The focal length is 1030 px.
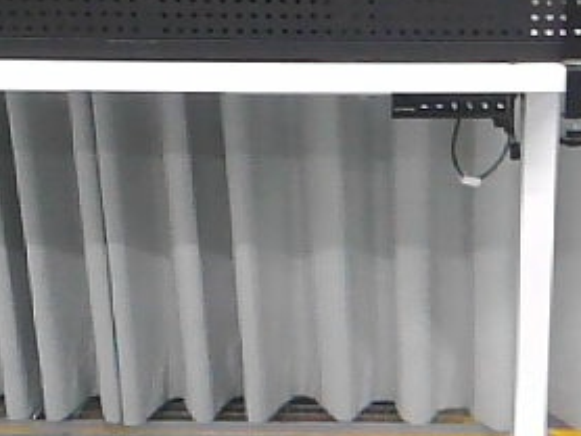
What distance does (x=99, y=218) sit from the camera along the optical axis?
1.931 m

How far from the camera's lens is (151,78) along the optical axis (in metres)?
1.147

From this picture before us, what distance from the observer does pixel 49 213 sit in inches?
77.16

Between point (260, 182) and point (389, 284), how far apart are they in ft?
1.030

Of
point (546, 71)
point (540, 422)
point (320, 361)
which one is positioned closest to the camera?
point (546, 71)

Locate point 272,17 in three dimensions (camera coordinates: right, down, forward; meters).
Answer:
(-0.017, -0.214, 1.131)

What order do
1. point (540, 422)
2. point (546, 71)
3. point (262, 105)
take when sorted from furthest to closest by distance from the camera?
point (262, 105) > point (540, 422) > point (546, 71)

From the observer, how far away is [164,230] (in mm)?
1949

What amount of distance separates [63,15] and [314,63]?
268 millimetres

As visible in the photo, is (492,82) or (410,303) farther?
(410,303)

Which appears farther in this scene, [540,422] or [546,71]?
[540,422]

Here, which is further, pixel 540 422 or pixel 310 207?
pixel 310 207

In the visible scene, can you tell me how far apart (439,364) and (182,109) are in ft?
2.225

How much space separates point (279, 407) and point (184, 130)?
57.7cm

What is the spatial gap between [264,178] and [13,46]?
0.767 meters

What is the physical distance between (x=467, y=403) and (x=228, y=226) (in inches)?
22.92

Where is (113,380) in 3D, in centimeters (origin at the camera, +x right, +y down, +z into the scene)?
(-33.2, 31.3, 202.5)

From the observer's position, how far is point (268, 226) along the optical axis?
192.4 cm

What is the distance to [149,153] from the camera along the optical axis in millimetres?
1899

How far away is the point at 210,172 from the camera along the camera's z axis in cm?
190.7

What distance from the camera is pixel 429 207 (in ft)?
6.172

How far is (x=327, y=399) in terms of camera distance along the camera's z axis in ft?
6.608

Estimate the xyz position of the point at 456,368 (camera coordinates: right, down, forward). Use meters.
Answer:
(0.321, 0.294, 1.983)
